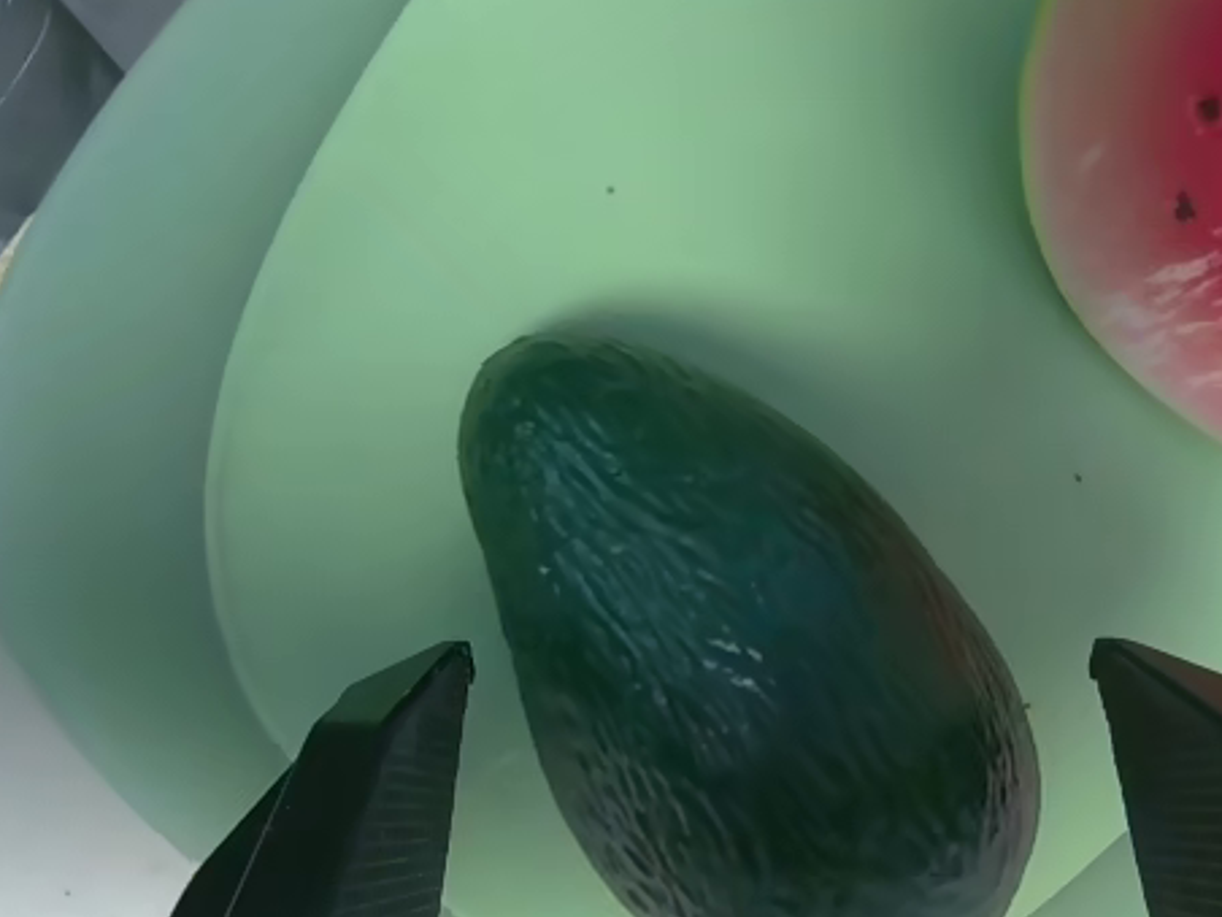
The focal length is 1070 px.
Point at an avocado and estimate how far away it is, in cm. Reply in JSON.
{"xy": [752, 680], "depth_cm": 11.0}
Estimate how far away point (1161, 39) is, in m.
0.120
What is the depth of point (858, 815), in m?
0.110
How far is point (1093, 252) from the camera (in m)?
0.146
